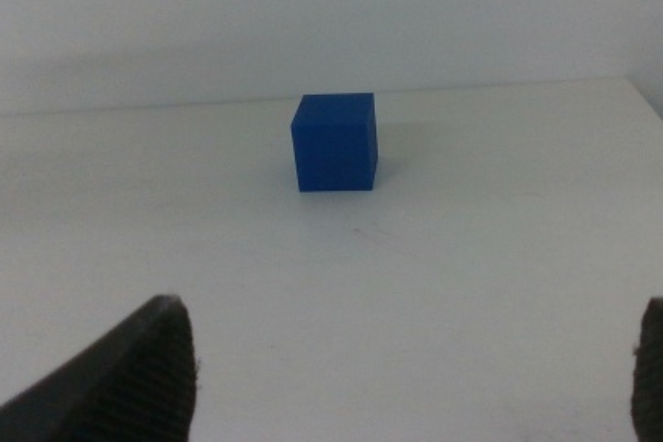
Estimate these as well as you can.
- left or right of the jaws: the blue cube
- left
